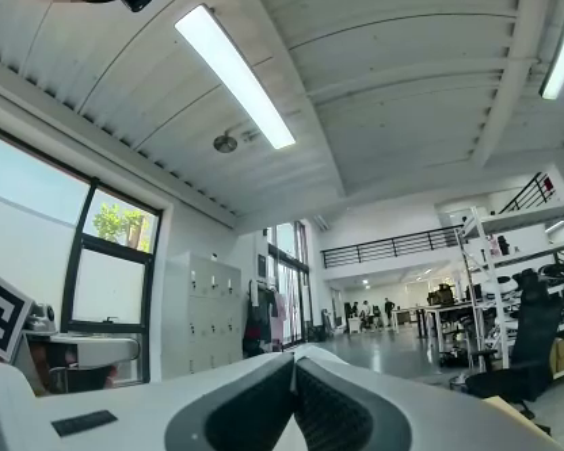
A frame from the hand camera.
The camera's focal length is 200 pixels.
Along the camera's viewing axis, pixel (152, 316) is 1.92 m out.
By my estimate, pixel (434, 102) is 1.49 m from the camera.
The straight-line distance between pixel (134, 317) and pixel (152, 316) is 0.19 m.
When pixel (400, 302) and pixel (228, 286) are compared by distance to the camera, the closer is pixel (228, 286).
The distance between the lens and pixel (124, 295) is 1.82 m.
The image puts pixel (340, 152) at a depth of 2.17 m.
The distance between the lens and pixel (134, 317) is 1.84 m.
